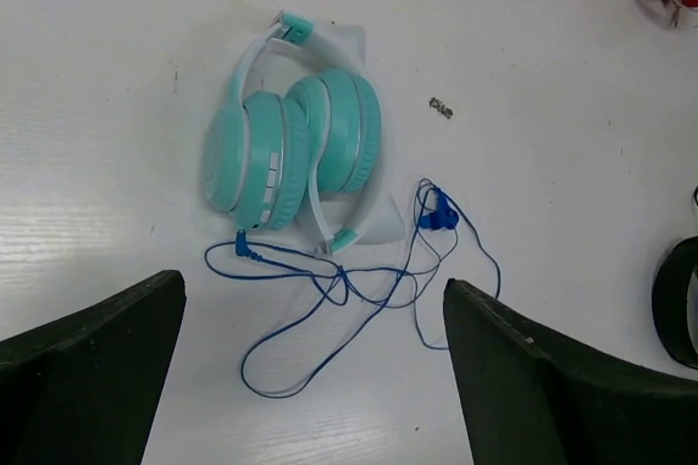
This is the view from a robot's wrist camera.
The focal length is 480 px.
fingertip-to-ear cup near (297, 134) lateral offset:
16 millimetres to the left.
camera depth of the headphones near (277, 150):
283 millimetres.
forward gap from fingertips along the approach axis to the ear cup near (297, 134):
147 millimetres.
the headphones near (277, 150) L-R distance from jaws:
26 millimetres to the left.
